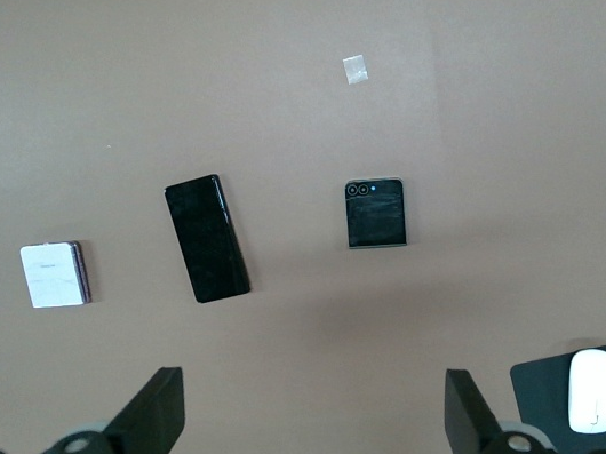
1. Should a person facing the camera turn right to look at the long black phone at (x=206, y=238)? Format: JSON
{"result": "yes"}
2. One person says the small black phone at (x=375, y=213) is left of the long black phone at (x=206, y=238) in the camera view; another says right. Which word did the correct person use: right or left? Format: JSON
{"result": "right"}
